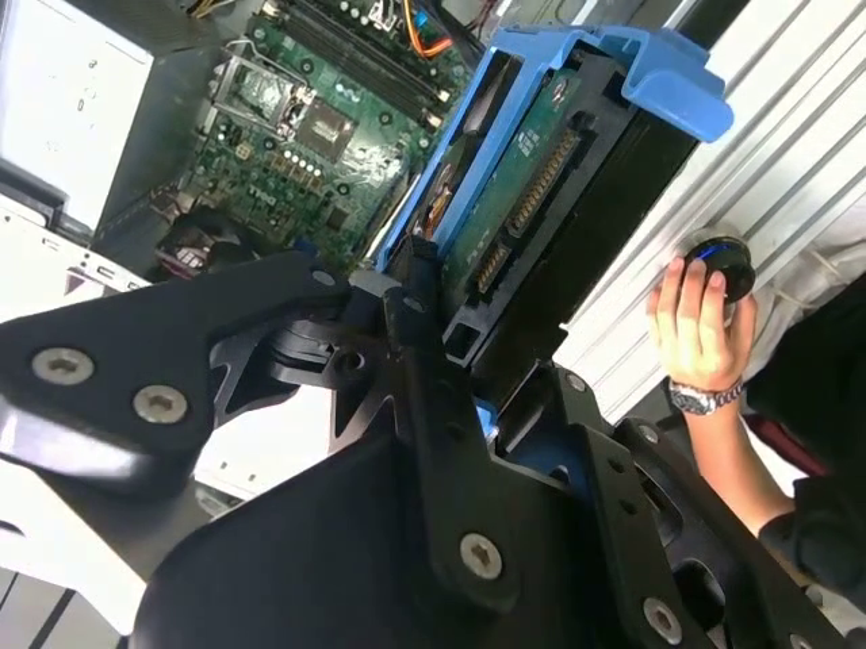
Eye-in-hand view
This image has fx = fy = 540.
the small square chip at (326, 131) how wide
=> 1.6 inches.
How far back from the lens is the small square chip at (326, 131)?
=> 18.2 inches.
